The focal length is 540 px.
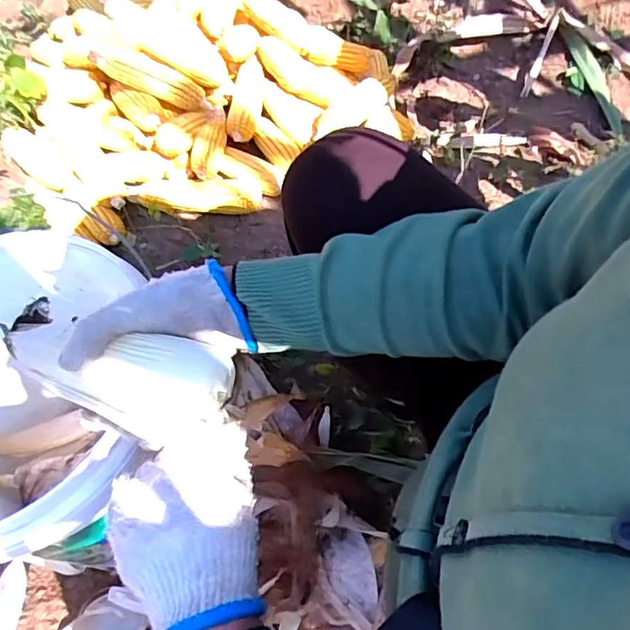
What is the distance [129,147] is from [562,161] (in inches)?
30.05

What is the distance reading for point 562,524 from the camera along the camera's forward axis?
181 millimetres

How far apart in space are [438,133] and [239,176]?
383mm

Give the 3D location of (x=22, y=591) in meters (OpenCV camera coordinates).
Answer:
(-0.372, 0.352, 0.683)

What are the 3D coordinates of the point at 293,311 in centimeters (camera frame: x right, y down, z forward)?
(-1.5, -0.3, 37.4)

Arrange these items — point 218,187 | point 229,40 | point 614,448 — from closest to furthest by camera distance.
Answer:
point 614,448 < point 218,187 < point 229,40

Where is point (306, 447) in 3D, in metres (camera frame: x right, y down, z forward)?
(-0.012, 0.188, 0.762)

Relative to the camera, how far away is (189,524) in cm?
31.3

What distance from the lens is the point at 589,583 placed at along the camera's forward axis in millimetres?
167

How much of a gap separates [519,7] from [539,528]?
1.255 meters

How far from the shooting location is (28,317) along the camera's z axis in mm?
452

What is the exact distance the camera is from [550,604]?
0.562 feet

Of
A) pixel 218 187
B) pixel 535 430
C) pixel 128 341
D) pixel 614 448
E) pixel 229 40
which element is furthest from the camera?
pixel 229 40

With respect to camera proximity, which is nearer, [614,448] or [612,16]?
[614,448]

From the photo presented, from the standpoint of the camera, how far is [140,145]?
0.906 meters

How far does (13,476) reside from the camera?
0.679 metres

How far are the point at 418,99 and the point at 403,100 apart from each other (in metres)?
0.032

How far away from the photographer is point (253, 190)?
0.910 meters

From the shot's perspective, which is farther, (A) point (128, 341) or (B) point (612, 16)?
(B) point (612, 16)

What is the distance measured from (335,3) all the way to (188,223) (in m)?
0.703

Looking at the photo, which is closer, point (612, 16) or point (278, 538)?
point (278, 538)

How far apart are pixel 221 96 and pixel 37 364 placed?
69.6 centimetres

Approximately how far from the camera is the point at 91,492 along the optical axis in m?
0.437
